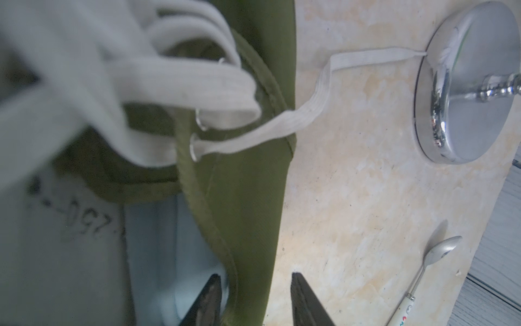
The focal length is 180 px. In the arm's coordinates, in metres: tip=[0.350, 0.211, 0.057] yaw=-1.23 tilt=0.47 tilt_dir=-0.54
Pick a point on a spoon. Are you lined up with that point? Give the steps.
Spoon: pixel (445, 246)
Spot straight below the gripper: (236, 233)
Offset right in the picture ~ 0.280 m
Offset up in the picture ~ -0.063 m
Picture right, in the arm's axes = (cos(yaw), sin(yaw)) = (cos(-1.23), sin(-1.23)) = (0.334, -0.942)
Picture up, in the arm's axes = (-sin(yaw), cos(yaw)) = (0.942, 0.334)
Move = offset right * picture right + offset up * picture up = 0.280 * (0.334, -0.942) + (-0.063) * (0.942, 0.334) = (0.034, -0.285) m
New position = tip + move = (0.350, 0.211) + (0.034, -0.285) = (0.384, -0.074) m
Distance to move = sqrt(0.034**2 + (-0.285)**2) = 0.287 m
Lined up (within 0.02 m)? 0.287 >= 0.02, so no
